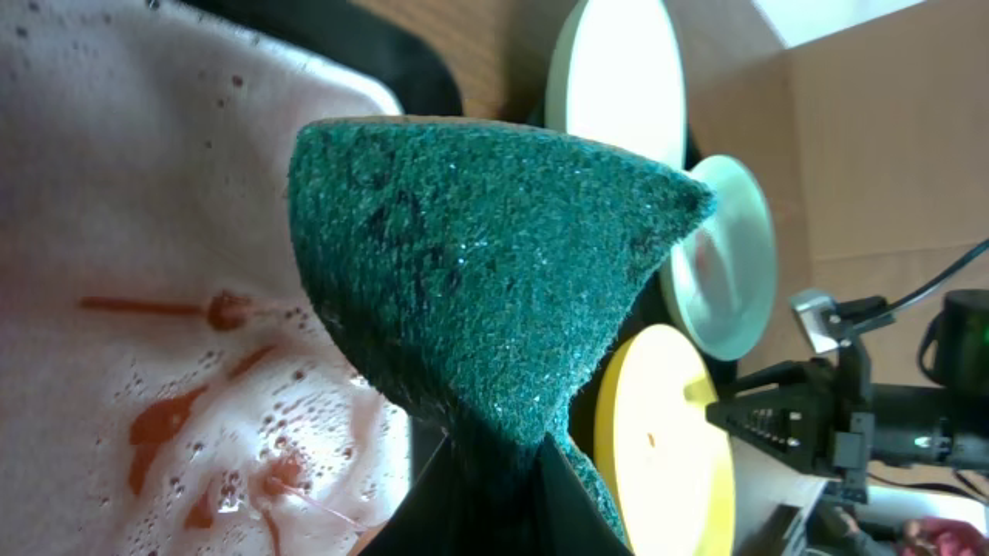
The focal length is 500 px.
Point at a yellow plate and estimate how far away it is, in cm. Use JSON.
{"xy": [660, 450], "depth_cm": 38.0}
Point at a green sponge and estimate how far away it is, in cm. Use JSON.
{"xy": [486, 232], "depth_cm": 7.2}
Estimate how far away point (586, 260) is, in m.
0.08
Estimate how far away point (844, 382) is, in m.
0.35
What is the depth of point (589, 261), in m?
0.08
